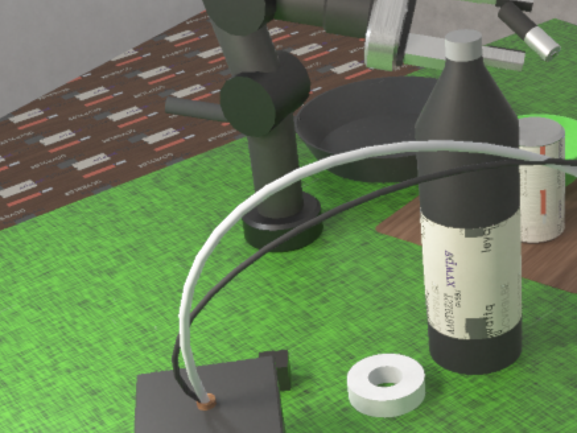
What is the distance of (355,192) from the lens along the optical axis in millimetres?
1447

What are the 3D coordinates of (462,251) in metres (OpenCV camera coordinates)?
(0.150, 0.030, 1.048)

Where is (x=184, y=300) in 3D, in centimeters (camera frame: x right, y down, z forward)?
(-7.6, 6.1, 88.6)

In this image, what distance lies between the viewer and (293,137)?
131.1 cm

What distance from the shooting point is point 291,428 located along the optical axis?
1.073 metres

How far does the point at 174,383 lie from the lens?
3.265 feet

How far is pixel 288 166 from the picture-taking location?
51.72 inches

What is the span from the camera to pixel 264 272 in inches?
51.57

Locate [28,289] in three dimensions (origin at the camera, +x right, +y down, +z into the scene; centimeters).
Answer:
(-28.2, 8.0, 133.4)

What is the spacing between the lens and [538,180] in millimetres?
1255

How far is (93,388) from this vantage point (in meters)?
1.160

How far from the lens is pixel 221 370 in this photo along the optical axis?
100.4cm
